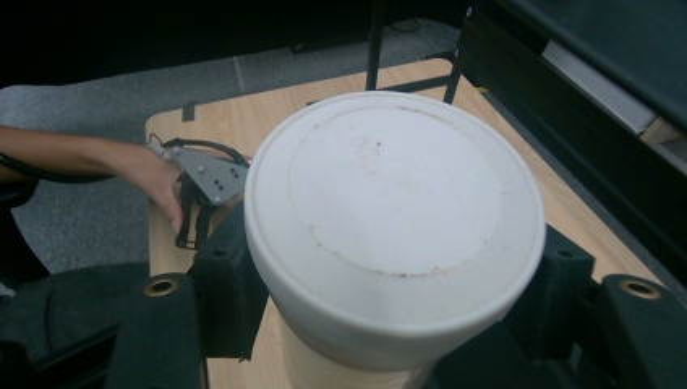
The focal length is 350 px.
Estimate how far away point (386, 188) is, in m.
0.068
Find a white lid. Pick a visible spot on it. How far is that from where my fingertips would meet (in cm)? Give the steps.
Where the fingertips would meet: at (370, 214), depth ≈ 11.2 cm
White lid: at (397, 224), depth ≈ 6.4 cm
Ahead = object depth - fingertip depth = 6.4 - 11.2 = -4.8 cm
Right of the fingertips ≈ 0.1 cm
Down from the fingertips ≈ -0.1 cm
Straight-line distance = √(ahead² + right² + down²) = √((-4.8)² + 0.1² + (-0.1)²) = 4.8 cm
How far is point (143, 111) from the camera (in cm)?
155.5
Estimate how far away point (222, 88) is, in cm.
165.3
